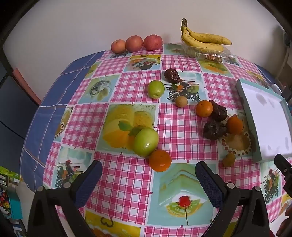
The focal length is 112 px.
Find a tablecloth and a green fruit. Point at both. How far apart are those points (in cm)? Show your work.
Tablecloth: at (116, 182), depth ≈ 17.9 cm
Green fruit: at (145, 141), depth ≈ 17.4 cm
Difference across the image ≈ 9.2 cm
Depth difference = 17.9 - 17.4 = 0.5 cm
Total distance = sqrt(difference across the image^2 + depth difference^2) = sqrt(9.2^2 + 0.5^2) = 9.2 cm
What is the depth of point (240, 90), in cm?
21.0
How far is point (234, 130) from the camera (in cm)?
17.2
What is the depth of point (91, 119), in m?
0.252
